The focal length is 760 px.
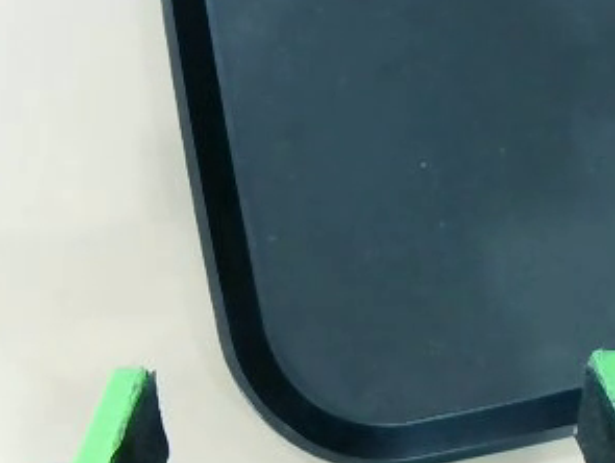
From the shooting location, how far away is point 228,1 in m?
0.28

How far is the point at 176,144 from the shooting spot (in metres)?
0.29

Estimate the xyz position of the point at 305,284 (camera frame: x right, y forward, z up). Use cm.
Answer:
(-0.1, 27.6, -2.0)

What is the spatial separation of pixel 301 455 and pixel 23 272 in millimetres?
134

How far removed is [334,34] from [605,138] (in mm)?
108

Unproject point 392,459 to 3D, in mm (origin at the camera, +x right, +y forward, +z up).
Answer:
(29, 261, -82)

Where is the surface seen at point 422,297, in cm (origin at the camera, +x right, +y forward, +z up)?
(4.1, 27.0, -2.4)

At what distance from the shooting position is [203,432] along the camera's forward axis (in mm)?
286

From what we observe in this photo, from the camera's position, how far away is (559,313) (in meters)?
0.26

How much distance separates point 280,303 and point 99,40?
0.13m

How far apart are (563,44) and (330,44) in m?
0.09

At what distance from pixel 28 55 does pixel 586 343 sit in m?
0.25

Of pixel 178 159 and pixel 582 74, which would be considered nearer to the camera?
pixel 582 74

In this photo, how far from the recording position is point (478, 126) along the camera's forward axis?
0.27 m

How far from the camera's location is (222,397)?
0.934 feet

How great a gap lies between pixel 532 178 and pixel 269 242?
99mm

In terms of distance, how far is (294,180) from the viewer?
27.7cm

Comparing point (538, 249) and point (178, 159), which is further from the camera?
point (178, 159)

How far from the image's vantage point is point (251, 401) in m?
0.27

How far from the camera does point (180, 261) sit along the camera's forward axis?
288mm
